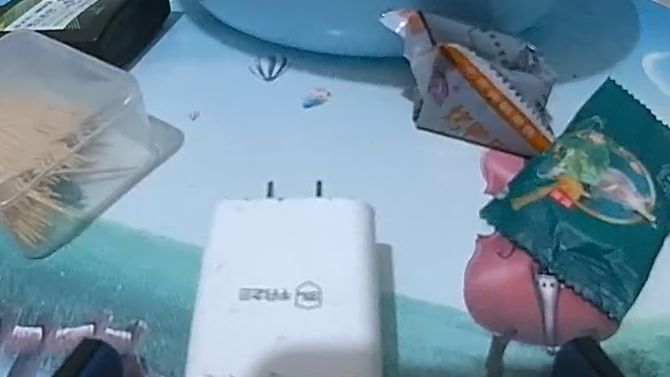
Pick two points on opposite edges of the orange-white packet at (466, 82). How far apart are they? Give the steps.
Actual span ≈ 3.8 cm
Edge pixels: (451, 138), (481, 29)
Span in the image = √((481 - 451)² + (138 - 29)²) = 113 px
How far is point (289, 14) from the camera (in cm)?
18.0
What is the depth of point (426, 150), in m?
0.17
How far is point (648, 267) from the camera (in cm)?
12.5
